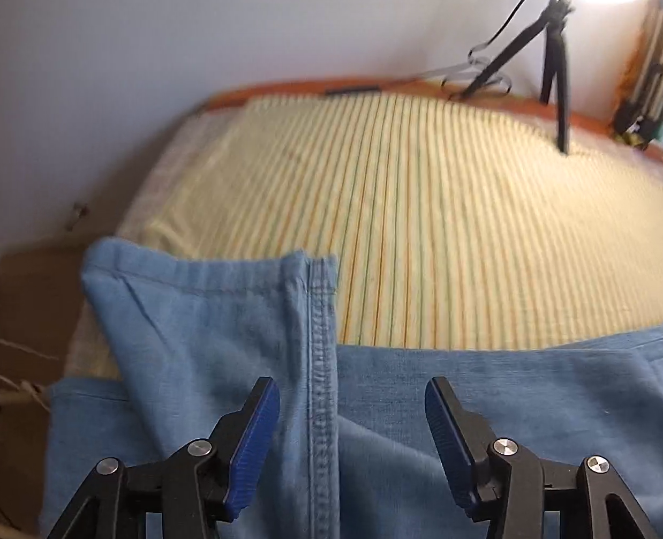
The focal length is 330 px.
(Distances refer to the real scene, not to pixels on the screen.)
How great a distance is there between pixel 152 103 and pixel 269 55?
0.218 meters

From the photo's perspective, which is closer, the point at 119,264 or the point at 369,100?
the point at 119,264

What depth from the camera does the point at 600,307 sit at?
19.1cm

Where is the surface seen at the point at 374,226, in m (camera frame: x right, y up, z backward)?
(0.031, 0.032, -0.242)

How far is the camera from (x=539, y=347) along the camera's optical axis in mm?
178

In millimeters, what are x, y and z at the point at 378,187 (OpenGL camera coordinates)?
(38, 68, -267)

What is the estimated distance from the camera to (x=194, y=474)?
0.063 meters

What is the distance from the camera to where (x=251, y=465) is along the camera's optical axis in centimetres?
7.9

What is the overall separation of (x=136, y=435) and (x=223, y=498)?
0.133 meters

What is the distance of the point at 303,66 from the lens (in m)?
0.404

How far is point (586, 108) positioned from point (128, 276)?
0.625 metres

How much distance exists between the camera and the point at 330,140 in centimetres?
31.2

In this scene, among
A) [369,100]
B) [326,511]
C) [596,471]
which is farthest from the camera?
[369,100]

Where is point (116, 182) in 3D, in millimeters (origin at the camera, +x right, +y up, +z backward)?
(-468, 196, -591)

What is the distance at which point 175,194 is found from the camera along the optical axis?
0.282 meters

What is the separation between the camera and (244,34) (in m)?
0.360

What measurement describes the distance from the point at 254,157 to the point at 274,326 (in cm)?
18.9

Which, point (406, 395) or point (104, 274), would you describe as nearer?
point (406, 395)

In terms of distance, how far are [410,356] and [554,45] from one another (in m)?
0.372

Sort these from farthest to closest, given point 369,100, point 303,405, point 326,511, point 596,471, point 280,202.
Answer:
point 369,100, point 280,202, point 303,405, point 326,511, point 596,471

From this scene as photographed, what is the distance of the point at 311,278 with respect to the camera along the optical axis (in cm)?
20.4

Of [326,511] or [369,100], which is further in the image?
[369,100]

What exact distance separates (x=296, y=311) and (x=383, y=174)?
155 mm
